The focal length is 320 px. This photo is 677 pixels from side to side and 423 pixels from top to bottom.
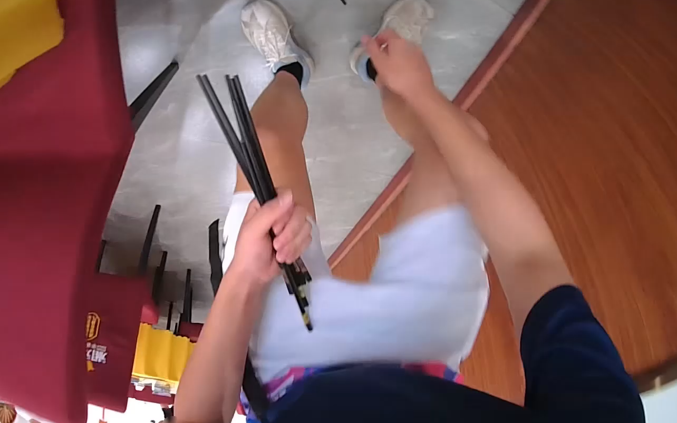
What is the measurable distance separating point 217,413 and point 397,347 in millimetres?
268

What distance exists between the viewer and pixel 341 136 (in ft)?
3.720

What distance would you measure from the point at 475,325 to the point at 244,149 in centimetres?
41.9

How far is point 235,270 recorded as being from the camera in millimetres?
351

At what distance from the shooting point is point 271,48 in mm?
717

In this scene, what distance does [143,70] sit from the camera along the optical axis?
31.03 inches

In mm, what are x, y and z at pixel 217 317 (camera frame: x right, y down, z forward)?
(-144, 127, 354)

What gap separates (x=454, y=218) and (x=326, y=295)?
0.643ft

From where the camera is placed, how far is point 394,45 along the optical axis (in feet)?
1.368

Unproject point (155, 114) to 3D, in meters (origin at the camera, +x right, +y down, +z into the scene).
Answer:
(-0.629, -0.349, 0.959)

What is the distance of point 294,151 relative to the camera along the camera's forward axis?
47.9 cm

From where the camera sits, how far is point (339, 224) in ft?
5.184

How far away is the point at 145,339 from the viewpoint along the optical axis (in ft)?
4.761

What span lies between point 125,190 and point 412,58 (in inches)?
54.98

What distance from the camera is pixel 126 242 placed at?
1.596 metres

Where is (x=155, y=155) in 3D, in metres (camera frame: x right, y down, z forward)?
(-0.718, -0.230, 1.122)
